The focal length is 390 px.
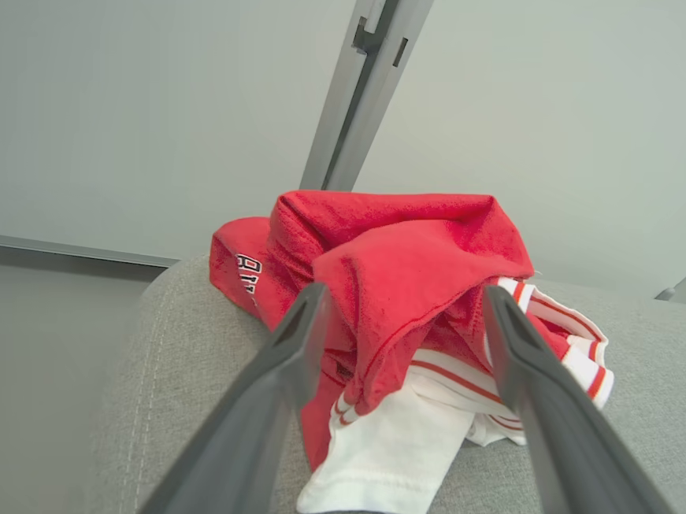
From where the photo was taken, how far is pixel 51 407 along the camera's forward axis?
0.51 m

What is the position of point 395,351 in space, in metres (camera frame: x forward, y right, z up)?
(0.147, 0.020, -0.036)

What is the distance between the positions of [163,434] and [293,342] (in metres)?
0.17

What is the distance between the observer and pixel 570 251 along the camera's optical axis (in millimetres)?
774

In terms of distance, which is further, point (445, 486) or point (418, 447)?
point (445, 486)

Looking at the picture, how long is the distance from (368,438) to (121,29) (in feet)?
1.61

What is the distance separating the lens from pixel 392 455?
17.5 centimetres

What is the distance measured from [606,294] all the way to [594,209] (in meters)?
0.30

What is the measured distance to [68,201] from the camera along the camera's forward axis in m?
0.56

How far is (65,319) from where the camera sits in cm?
60.4

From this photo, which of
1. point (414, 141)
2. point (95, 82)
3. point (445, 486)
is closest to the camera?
point (445, 486)

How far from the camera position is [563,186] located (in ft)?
2.15

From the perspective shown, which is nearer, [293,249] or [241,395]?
[241,395]

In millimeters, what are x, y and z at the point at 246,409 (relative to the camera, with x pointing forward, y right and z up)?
(73, -18, -28)

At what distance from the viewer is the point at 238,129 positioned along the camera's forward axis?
0.53 m

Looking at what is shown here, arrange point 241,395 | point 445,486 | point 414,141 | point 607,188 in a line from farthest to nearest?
point 607,188
point 414,141
point 445,486
point 241,395

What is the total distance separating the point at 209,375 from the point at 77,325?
0.48m

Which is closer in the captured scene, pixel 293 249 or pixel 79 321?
pixel 293 249

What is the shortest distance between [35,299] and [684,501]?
797mm

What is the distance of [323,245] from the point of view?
225 mm

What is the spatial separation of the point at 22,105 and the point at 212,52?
22.7 centimetres

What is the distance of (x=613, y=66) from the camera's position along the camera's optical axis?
0.52 metres

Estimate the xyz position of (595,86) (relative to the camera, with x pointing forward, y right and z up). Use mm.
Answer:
(538, 379, 259)
